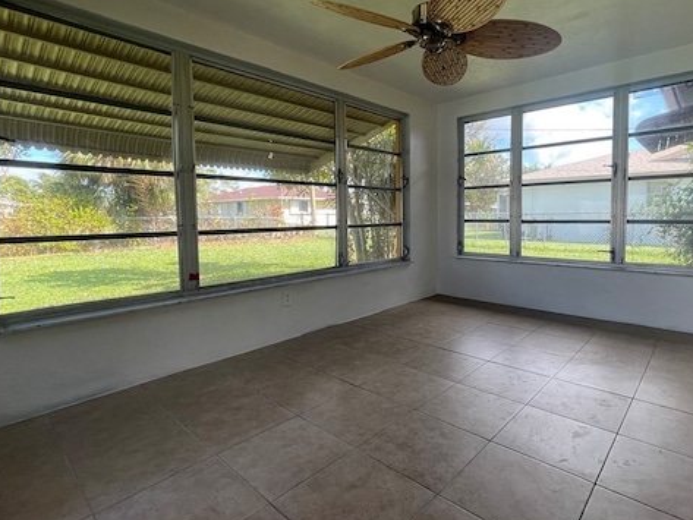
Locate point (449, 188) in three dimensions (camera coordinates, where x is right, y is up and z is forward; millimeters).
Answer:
(1514, 1054, 5050)

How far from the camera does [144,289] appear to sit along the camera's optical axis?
2.93 m

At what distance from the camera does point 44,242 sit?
2522mm

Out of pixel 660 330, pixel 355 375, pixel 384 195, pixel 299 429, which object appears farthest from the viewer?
pixel 384 195

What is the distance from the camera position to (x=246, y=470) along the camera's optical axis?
1885 millimetres

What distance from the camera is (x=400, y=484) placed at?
171 centimetres

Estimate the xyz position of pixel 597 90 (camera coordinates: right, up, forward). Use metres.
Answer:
(2.74, 1.85, 3.55)

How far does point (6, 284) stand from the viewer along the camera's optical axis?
2434mm

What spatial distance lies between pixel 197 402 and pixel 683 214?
4551 mm

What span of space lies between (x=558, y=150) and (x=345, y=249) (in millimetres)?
2770

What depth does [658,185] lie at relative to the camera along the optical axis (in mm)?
3337

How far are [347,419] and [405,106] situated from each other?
3.83 m

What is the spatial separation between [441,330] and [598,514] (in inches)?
91.4

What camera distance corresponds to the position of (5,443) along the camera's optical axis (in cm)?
226

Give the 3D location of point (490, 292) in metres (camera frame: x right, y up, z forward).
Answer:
(1.97, -0.41, 4.76)

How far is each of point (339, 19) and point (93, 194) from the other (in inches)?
86.3

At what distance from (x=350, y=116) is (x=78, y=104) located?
2507 millimetres

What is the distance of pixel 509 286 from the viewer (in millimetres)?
4552

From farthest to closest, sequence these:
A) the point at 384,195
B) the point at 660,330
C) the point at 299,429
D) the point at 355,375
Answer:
the point at 384,195, the point at 660,330, the point at 355,375, the point at 299,429

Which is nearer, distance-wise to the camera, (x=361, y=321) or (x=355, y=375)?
(x=355, y=375)

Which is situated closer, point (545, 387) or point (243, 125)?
point (545, 387)

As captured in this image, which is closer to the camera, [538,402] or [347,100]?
[538,402]

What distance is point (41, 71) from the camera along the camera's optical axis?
2467 millimetres
